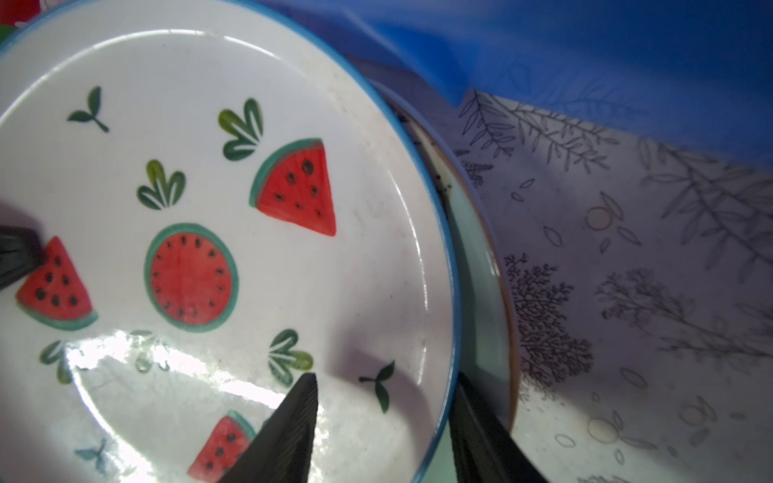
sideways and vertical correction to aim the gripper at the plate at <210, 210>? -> 0.066 m to the left, 0.048 m up
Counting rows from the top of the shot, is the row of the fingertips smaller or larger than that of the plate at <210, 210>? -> Larger
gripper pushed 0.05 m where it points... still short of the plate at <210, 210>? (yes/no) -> No
